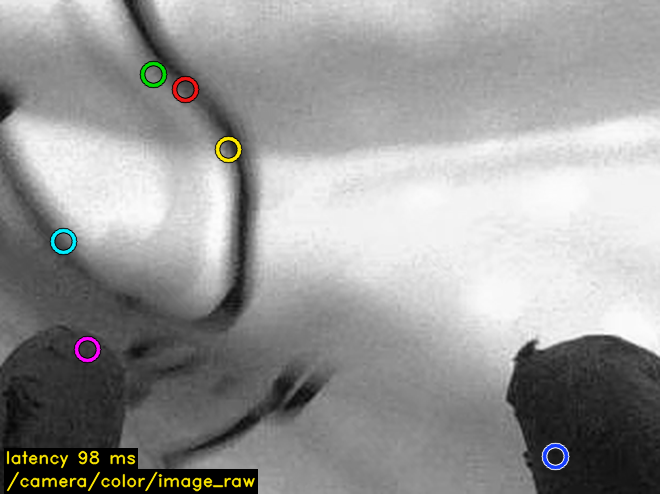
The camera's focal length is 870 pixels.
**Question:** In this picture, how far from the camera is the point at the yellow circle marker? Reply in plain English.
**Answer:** Its depth is about 20.1 cm.

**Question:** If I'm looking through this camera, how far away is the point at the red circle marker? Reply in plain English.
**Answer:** Roughly 19.4 cm from the viewpoint.

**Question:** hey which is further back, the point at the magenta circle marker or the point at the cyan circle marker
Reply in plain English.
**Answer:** The point at the cyan circle marker is the farther one.

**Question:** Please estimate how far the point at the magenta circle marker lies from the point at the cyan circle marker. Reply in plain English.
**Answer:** I'd say 12.7 cm.

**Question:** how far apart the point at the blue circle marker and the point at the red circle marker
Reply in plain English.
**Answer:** ~12.9 cm

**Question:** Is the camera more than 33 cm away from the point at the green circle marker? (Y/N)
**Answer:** N

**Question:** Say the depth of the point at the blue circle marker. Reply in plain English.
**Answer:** Its depth is about 9.3 cm.

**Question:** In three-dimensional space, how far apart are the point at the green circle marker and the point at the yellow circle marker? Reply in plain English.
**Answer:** 2.4 cm

